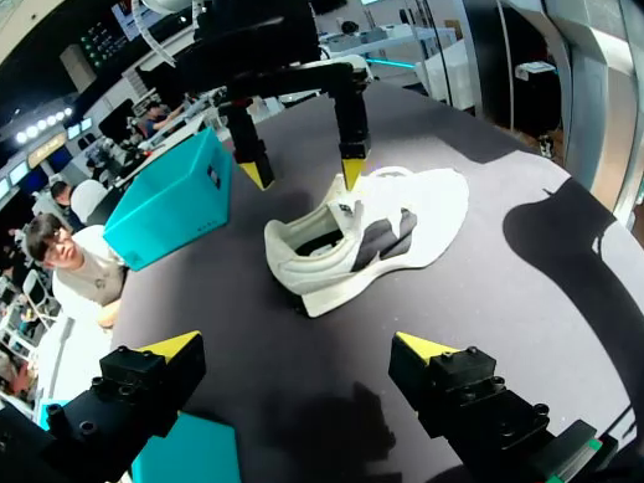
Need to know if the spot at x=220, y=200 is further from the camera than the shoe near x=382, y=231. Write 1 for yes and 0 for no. 1
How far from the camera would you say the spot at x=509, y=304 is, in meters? Roughly 0.239 meters.
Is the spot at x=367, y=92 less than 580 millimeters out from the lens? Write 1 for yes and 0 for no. 0
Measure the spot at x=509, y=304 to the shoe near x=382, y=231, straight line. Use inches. My estimate is 6.9 inches.
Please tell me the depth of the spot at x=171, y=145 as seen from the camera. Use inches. It's roughly 72.2 inches from the lens.
